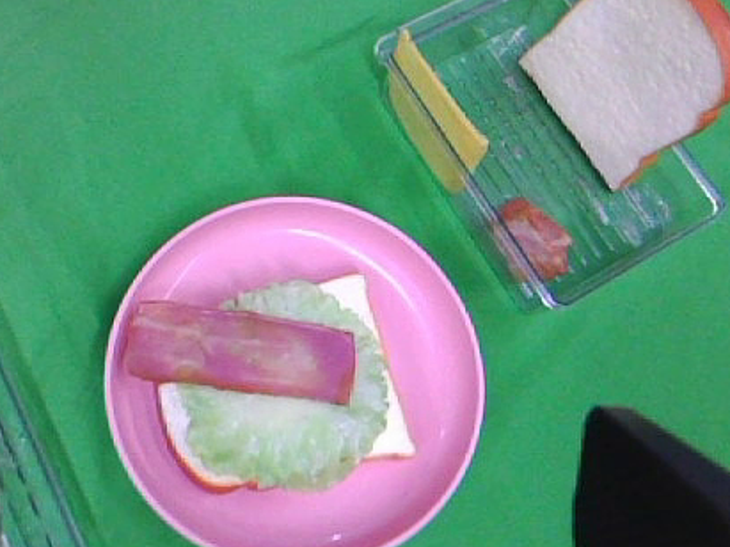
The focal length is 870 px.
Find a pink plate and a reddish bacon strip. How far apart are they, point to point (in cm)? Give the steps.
Pink plate: pixel (249, 245), depth ≈ 51.5 cm
Reddish bacon strip: pixel (178, 343), depth ≈ 47.6 cm
Difference across the image ≈ 6.5 cm
Depth difference = 51.5 - 47.6 = 3.9 cm
Total distance = sqrt(difference across the image^2 + depth difference^2) = sqrt(6.5^2 + 3.9^2) = 7.6 cm
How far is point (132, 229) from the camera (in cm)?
52.2
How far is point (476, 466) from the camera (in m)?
0.509
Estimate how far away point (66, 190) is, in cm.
52.4
